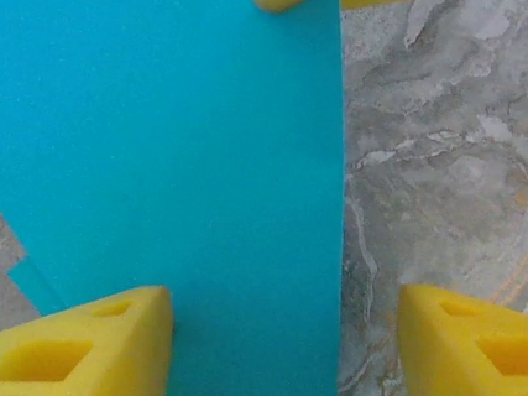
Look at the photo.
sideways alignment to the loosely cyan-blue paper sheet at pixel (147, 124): Left by 3 cm
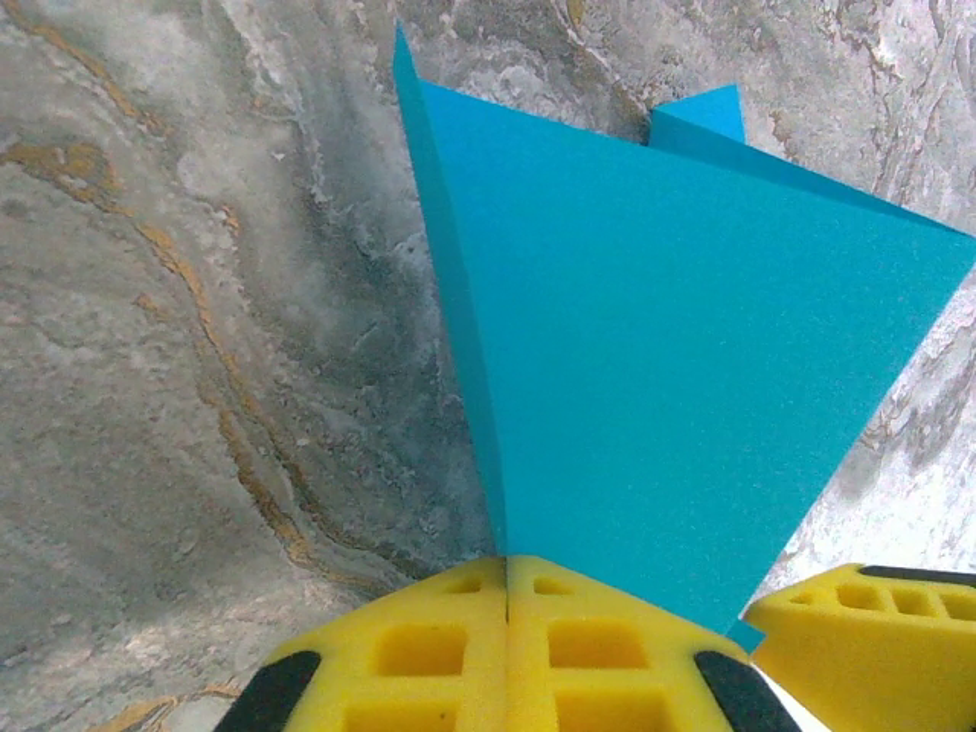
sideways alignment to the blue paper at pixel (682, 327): Right by 3 cm
